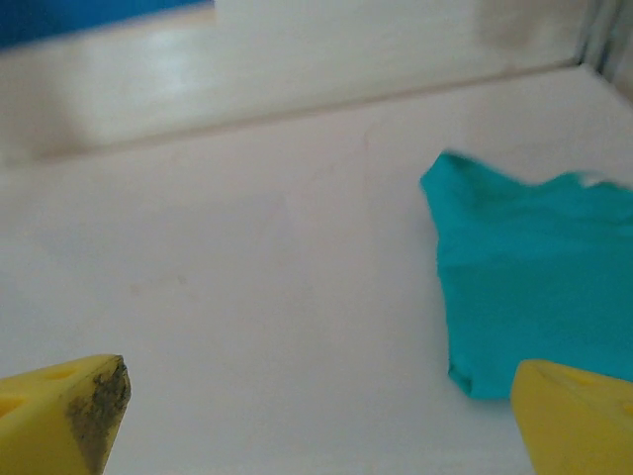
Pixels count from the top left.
How much distance separates the camera from the surface at (68, 179), in centimetres? Number only. 45.9
What's farther from the viewpoint: the surface at (261, 119) or the surface at (489, 142)? surface at (261, 119)
Depth to the surface at (614, 440), please. Give it in centimetres. Number only. 6.4
From the viewpoint of this shot, is the surface at (164, 86) under 35 cm away? Answer yes or no. no
checking depth order, the surface at (319, 84) or the surface at (356, 237) nearer the camera? surface at (356, 237)
Checking: how far is the surface at (356, 237) from the surface at (164, 86), in centimetres? Number only. 30.4
Give me the direct distance from the surface at (489, 142) to the surface at (614, 440). Give it in centimetres. Number only. 33.9
